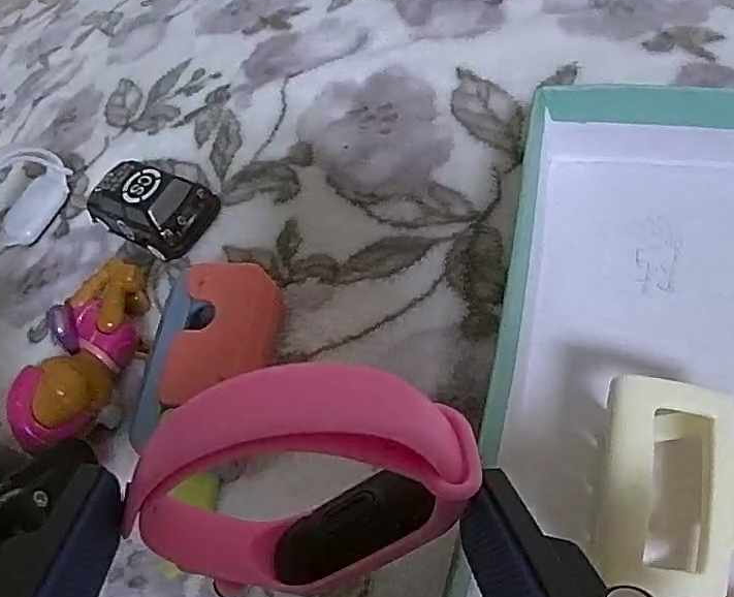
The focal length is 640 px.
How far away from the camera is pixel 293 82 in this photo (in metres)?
0.283

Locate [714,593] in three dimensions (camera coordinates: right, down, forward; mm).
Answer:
(78, 63, 114)

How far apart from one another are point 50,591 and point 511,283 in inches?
5.09

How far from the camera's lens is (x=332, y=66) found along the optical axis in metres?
0.281

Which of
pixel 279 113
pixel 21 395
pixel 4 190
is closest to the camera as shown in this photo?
pixel 21 395

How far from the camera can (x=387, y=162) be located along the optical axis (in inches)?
9.46

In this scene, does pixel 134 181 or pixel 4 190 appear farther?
pixel 4 190

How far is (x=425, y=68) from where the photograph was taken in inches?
10.30

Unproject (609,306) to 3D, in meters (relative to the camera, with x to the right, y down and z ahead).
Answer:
(0.073, 0.002, 0.181)

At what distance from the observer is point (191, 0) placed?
0.370 m

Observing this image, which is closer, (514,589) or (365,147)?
(514,589)

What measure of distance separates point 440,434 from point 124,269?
163 mm

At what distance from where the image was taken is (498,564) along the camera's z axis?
9.6 cm

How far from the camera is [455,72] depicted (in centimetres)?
25.5

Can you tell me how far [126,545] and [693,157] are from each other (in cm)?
23.1

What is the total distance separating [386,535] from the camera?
0.116 metres

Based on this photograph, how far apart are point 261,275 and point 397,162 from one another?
71 mm

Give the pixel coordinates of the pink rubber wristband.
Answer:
(309, 488)
